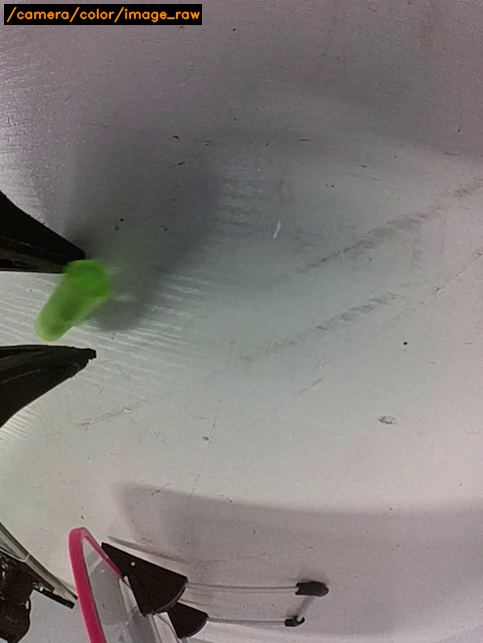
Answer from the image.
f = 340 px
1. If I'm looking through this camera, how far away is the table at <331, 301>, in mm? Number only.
89
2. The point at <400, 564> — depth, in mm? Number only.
160
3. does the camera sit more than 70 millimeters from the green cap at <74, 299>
yes
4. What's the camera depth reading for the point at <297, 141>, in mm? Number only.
72
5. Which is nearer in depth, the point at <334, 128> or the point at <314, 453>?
point at <334, 128>
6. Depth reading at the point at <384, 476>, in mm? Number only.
118
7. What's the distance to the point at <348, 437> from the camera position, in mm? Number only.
111
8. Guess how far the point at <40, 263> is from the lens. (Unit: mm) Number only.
73
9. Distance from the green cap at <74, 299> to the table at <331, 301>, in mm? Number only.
74
